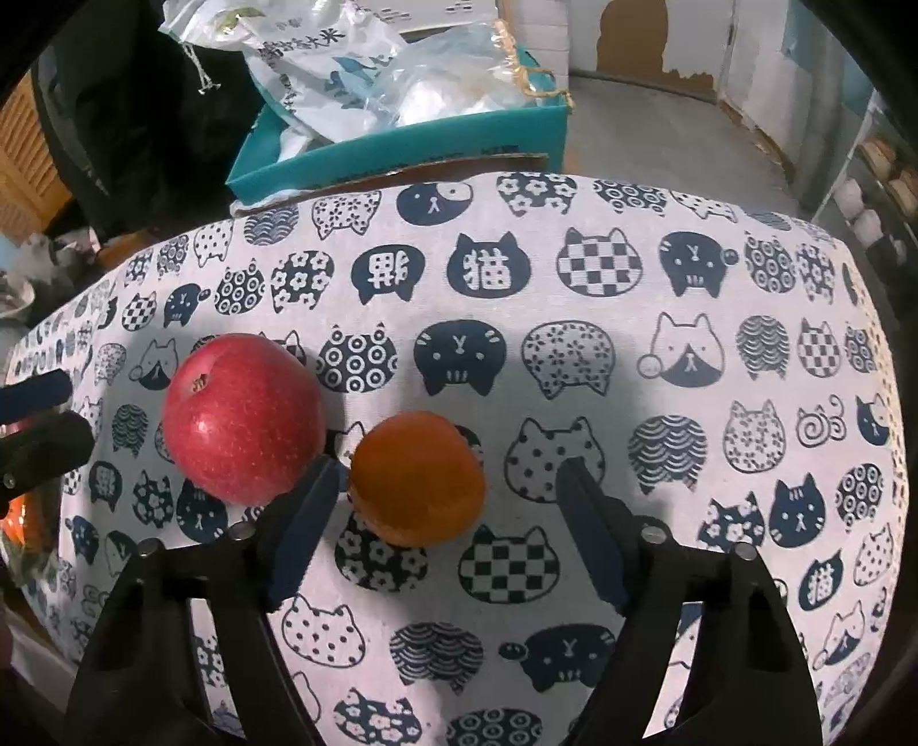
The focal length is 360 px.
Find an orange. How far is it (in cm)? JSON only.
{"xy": [416, 472], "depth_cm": 10.5}
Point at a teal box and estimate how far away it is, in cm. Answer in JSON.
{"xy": [533, 128], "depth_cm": 26.0}
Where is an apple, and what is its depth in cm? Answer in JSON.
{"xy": [244, 420], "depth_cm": 10.1}
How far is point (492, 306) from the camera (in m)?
0.159
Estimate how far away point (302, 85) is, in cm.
27.6
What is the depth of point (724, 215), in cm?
13.4
